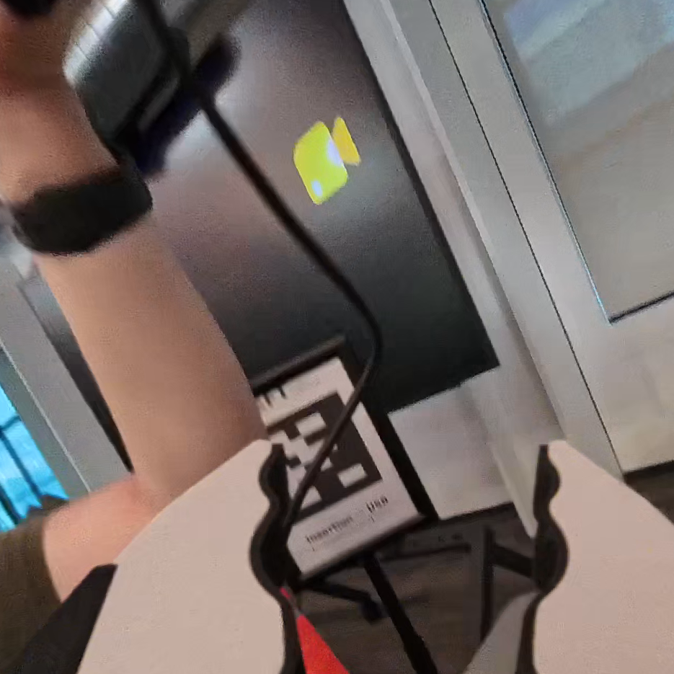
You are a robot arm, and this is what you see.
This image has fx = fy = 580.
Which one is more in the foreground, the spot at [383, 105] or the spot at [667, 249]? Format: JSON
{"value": "spot at [383, 105]"}
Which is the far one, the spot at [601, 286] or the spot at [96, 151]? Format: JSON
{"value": "spot at [601, 286]"}
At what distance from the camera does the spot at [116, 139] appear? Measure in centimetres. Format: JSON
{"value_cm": 178}
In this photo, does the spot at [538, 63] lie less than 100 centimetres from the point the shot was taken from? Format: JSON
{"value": false}
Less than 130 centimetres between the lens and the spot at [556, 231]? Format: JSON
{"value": false}
